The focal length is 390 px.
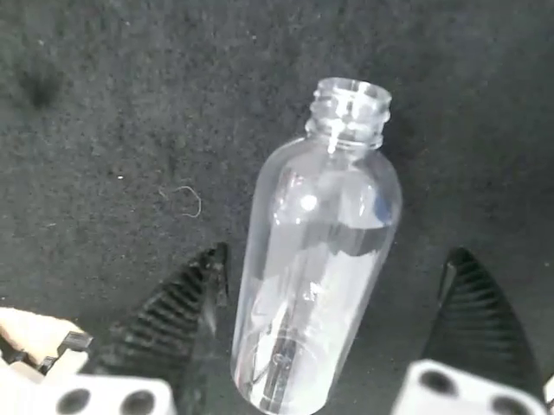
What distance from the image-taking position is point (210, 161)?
5.21 inches

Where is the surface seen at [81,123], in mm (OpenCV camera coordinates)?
(-63, -26, 130)

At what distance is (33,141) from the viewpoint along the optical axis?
13.6 centimetres

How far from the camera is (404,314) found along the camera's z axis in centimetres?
15.7

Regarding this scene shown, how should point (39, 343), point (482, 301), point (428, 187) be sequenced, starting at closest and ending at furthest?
point (482, 301), point (428, 187), point (39, 343)

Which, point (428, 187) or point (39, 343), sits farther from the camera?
point (39, 343)

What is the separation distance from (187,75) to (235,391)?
15.2 cm

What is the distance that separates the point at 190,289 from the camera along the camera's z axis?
108 millimetres

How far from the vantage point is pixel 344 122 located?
103 mm

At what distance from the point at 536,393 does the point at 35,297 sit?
0.606ft

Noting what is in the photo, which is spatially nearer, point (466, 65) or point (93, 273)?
point (466, 65)

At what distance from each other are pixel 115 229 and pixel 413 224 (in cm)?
11.0

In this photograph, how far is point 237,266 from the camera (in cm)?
15.5

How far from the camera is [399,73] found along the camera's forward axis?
112mm

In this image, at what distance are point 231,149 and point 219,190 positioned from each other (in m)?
0.017

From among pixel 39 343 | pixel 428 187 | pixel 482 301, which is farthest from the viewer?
pixel 39 343

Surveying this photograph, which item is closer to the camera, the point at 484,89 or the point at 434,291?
the point at 484,89

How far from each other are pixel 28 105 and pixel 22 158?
21 mm

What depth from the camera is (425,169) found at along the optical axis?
0.126m

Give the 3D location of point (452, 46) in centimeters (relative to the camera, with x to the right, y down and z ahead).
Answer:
(4.9, -4.3, 10.8)

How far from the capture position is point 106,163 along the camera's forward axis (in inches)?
5.40

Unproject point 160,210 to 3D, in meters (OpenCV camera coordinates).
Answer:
(-0.041, 0.003, 0.145)
